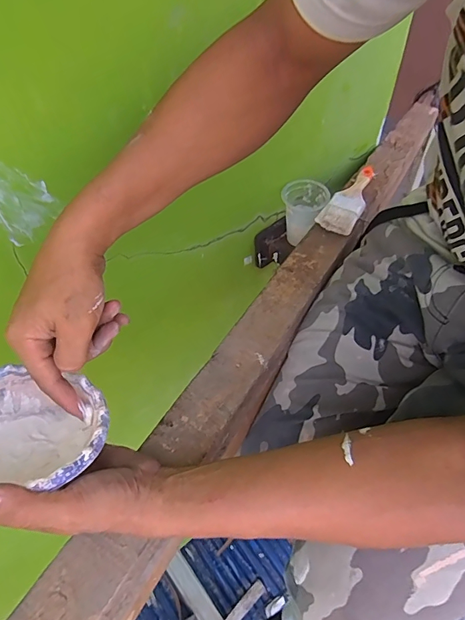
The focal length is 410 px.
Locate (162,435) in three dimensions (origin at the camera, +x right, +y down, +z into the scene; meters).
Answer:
(-0.067, 0.120, 0.394)

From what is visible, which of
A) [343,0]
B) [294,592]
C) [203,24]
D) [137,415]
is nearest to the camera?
[343,0]

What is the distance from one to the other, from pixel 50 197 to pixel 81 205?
0.109 meters

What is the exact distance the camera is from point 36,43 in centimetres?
32.0

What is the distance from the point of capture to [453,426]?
0.996 ft

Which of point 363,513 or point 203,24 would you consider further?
point 203,24

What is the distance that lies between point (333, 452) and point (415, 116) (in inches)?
29.75

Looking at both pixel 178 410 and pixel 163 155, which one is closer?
pixel 163 155

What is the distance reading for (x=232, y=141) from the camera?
0.357 meters

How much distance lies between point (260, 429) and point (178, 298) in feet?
0.919

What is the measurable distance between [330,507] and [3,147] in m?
0.384

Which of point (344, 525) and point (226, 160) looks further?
point (226, 160)

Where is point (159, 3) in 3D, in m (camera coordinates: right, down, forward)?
(-0.064, -0.267, 0.359)

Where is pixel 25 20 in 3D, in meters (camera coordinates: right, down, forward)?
(-0.154, -0.215, 0.306)

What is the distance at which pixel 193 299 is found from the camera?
0.688 m

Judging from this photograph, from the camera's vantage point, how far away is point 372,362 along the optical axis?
45.4 cm

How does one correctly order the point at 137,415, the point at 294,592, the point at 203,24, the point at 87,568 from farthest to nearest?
the point at 137,415
the point at 203,24
the point at 294,592
the point at 87,568

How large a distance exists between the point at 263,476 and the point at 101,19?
15.29 inches

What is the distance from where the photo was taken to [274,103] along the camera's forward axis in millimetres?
356

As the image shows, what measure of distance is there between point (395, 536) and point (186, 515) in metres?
0.149

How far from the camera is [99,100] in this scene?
14.87 inches

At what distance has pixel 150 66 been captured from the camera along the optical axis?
388mm

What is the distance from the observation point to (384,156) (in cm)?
72.9
